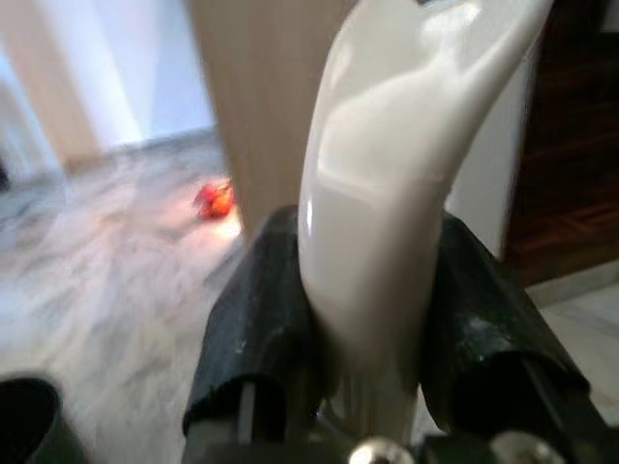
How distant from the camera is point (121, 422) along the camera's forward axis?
3.127ft

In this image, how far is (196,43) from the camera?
0.945 metres

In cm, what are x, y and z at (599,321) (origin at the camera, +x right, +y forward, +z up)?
(73.7, 98.9, -24.5)

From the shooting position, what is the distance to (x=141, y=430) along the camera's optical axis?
36.58 inches

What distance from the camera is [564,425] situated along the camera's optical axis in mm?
83

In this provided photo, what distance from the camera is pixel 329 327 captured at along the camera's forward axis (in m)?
0.065

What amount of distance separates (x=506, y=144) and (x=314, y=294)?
2.925 feet

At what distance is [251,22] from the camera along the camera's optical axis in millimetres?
949

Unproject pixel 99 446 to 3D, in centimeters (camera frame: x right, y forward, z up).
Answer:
(-48.9, 90.9, -51.6)

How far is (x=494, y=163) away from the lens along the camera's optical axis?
0.843 meters

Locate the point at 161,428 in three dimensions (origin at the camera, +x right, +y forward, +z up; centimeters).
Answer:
(-35.1, 92.5, -48.4)

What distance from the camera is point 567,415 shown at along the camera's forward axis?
83 mm

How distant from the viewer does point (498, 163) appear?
2.773ft

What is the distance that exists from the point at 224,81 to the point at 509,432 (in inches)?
40.62
